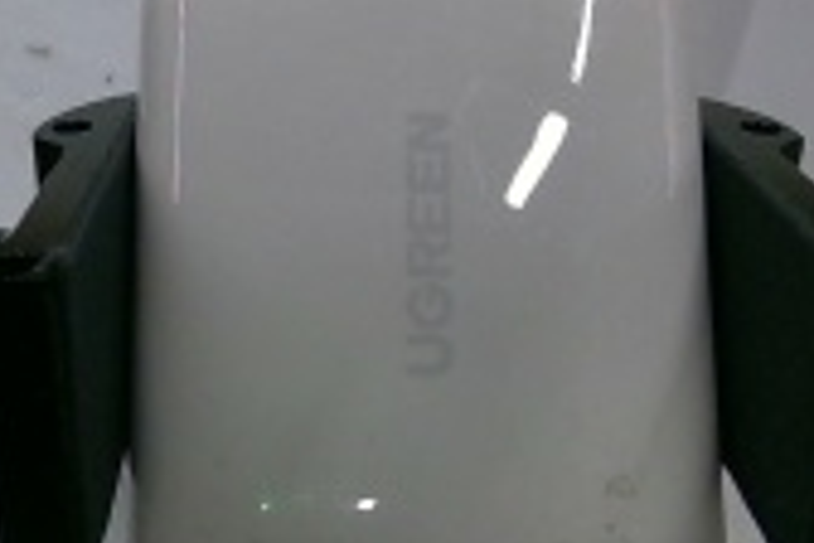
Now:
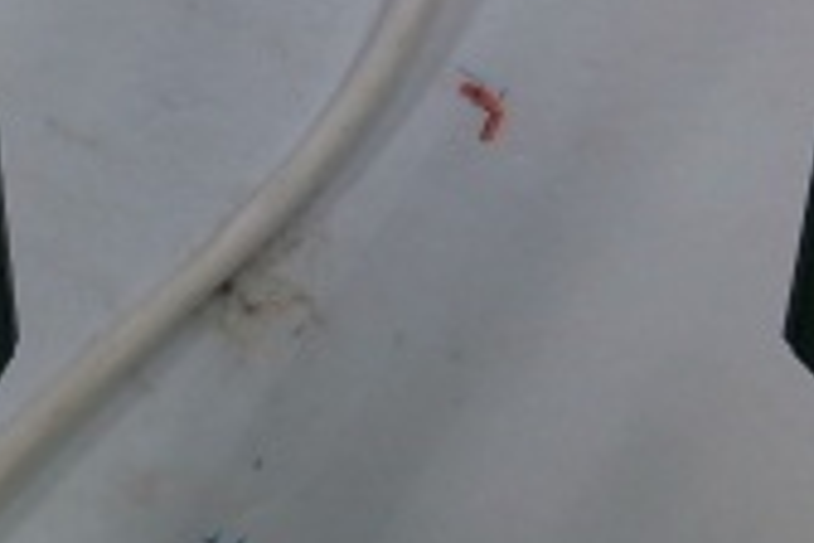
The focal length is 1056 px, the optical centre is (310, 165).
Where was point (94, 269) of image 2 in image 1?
out of view
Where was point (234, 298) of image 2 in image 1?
out of view
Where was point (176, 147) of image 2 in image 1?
out of view
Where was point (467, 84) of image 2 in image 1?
out of view
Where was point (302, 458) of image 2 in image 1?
out of view
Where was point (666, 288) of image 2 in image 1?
out of view
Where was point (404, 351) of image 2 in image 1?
out of view
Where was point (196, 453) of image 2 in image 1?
out of view
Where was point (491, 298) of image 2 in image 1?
out of view
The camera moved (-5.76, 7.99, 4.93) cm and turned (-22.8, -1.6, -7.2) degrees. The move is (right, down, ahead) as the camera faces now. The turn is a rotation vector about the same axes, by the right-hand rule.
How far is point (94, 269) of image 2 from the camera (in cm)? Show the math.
In image 1: out of view, so can't triangulate
Depth by eye ≈ 19.5 cm
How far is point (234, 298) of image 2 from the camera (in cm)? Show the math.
In image 1: out of view, so can't triangulate
Depth by eye ≈ 19.3 cm
